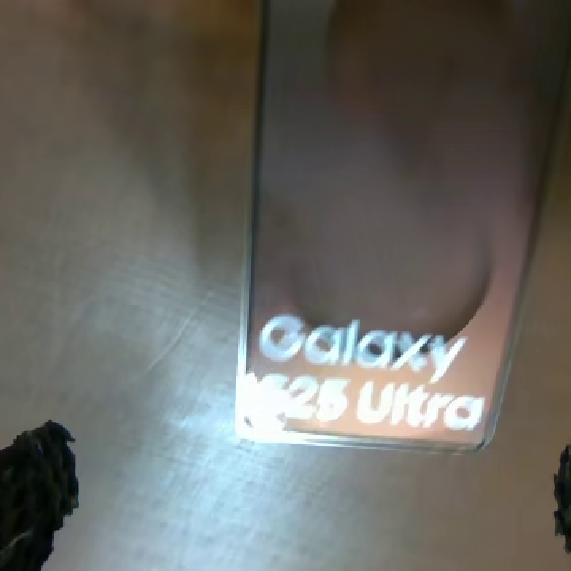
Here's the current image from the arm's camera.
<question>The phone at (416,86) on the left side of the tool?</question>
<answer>no</answer>
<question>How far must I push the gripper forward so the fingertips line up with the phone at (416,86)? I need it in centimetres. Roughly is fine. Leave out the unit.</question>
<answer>6</answer>
